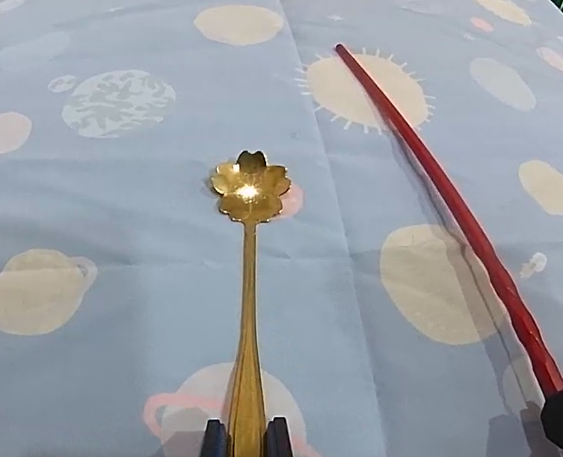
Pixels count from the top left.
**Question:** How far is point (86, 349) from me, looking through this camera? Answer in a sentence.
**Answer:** Along the camera's viewing axis, point (86, 349) is 130 millimetres out.

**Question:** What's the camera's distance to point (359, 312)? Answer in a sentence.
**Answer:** From the viewpoint of this photo, point (359, 312) is 151 millimetres away.

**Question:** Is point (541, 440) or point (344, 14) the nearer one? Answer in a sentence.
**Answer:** From the camera's viewpoint, the closer of point (541, 440) and point (344, 14) is point (541, 440).

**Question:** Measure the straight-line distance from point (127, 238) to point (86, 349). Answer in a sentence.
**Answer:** From point (127, 238) to point (86, 349) it is 43 millimetres.

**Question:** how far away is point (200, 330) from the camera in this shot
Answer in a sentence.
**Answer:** Point (200, 330) lies at roughly 139 millimetres from the camera.

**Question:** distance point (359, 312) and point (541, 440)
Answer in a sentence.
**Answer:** The direct distance between point (359, 312) and point (541, 440) works out to 83 millimetres.

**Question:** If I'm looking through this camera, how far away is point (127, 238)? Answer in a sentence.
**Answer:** From the lens, point (127, 238) is about 155 millimetres away.

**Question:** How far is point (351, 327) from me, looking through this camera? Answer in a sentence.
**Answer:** The z-distance from the camera to point (351, 327) is 147 millimetres.

